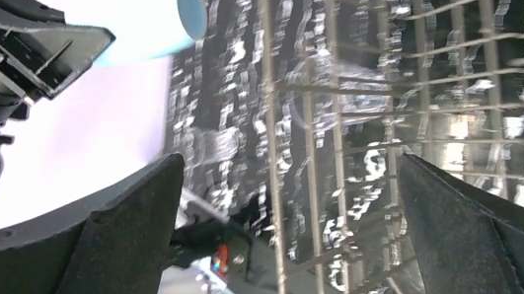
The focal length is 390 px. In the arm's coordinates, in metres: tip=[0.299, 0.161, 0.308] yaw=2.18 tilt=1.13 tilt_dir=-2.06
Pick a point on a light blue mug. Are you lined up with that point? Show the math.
Light blue mug: at (155, 14)
Going straight down, the gripper lands at: (514, 143)
Offset right in the picture ~ -0.206 m
Offset up in the picture ~ 0.113 m
Picture right, in the arm's axes = (cos(yaw), sin(yaw)) = (cos(2.18), sin(2.18)) = (-0.572, 0.820)
Picture up, in the arm's axes = (-sin(yaw), cos(yaw)) = (-0.820, -0.572)
Move = offset right * picture right + offset up * picture up = -0.206 * (-0.572, 0.820) + 0.113 * (-0.820, -0.572) = (0.025, -0.234) m
New position = tip + move = (0.299, 0.161) + (0.025, -0.234) = (0.324, -0.073) m
Distance to move = sqrt(0.025**2 + (-0.234)**2) = 0.235 m
Lined up (within 0.02 m)? 0.235 >= 0.02, so no
